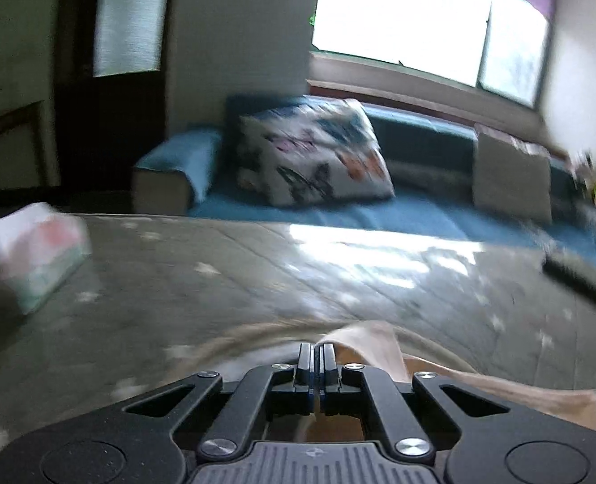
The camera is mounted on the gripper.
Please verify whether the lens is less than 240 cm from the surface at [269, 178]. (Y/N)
Y
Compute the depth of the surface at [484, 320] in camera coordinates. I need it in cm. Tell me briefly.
It's 32.9 cm away.
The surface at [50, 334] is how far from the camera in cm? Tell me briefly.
That's 24.2 cm.
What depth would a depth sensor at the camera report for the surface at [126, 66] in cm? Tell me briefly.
It's 182.8 cm away.
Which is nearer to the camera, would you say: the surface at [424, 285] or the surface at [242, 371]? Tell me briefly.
The surface at [242, 371] is closest.
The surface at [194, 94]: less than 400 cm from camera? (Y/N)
Y
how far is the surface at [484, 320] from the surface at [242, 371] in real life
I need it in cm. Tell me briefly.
roughly 27.0 cm
